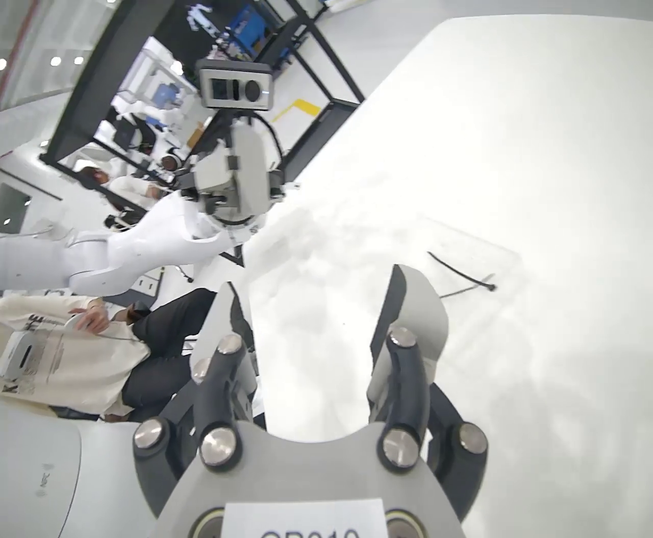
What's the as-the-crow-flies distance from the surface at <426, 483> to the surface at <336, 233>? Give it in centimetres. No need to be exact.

33 cm.

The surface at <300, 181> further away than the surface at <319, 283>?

Yes.

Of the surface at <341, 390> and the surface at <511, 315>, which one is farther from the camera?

The surface at <341, 390>.

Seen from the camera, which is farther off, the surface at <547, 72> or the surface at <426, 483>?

The surface at <547, 72>.

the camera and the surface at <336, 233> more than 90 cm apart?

No.

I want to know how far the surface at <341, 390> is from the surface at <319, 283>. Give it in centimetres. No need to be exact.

14 cm.

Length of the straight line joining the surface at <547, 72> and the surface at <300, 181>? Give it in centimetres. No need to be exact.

40 cm.

